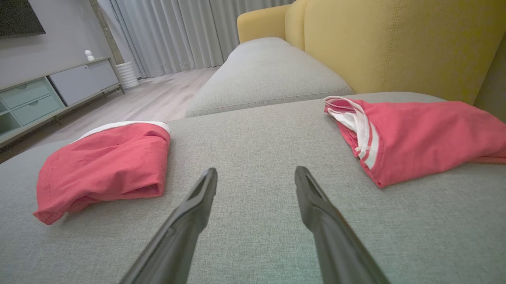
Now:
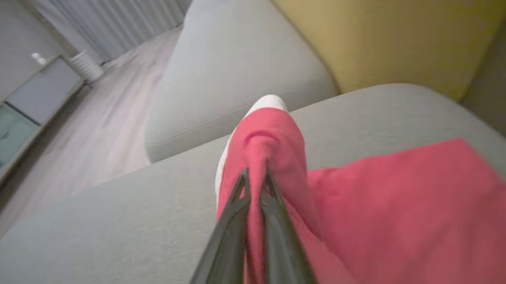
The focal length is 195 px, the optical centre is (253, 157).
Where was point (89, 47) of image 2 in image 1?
[133, 62]
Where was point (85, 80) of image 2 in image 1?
[120, 85]
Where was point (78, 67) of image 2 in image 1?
[119, 73]
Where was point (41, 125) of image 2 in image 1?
[67, 106]
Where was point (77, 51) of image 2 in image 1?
[124, 61]
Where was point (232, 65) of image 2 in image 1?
[274, 74]
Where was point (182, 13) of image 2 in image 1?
[223, 59]
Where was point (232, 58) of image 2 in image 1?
[274, 71]
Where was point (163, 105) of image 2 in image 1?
[210, 90]
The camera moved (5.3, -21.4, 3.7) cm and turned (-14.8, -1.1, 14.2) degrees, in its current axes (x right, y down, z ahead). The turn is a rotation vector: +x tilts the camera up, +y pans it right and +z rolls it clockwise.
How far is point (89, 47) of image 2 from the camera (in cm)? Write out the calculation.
Same point in image 1: (133, 62)
Lens distortion: too large to triangulate
Estimated depth ≈ 288.7 cm
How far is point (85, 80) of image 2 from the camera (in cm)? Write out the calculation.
Same point in image 1: (120, 85)
Lens distortion: too large to triangulate
Estimated depth ≈ 247.5 cm
